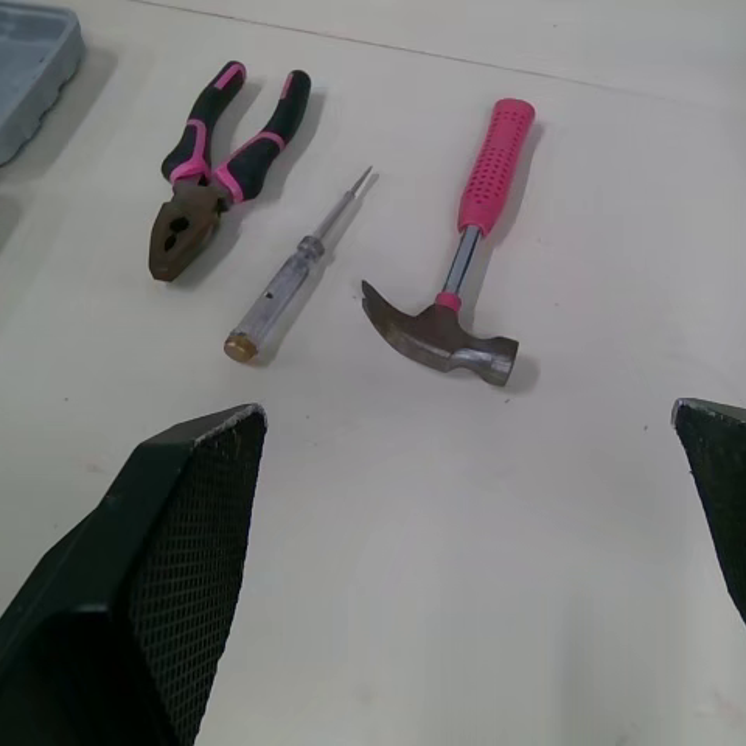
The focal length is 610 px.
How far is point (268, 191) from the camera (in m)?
0.30
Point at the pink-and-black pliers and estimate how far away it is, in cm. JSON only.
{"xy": [204, 190], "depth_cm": 28.2}
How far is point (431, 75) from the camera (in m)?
0.36
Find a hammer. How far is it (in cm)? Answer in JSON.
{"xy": [432, 338], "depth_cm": 24.8}
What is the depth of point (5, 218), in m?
0.28
